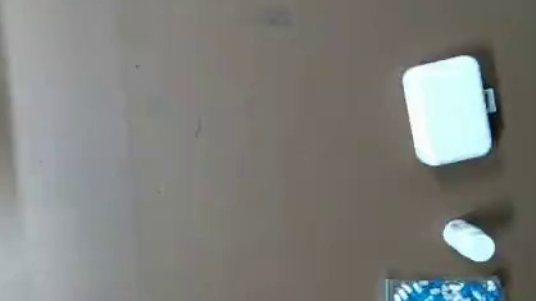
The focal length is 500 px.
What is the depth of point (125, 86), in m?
0.559
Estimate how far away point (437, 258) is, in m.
0.571
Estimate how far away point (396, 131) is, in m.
0.555
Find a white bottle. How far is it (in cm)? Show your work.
Position in the image: (460, 235)
Opposite edges: (446, 225), (491, 255)
Size in pixels = √((491 - 446)² + (255 - 225)²) = 54 px
True size ≈ 5.9 cm
Distance from the camera = focal length · true size / size in pixels = 500 · 5.9 / 54 = 54.6 cm
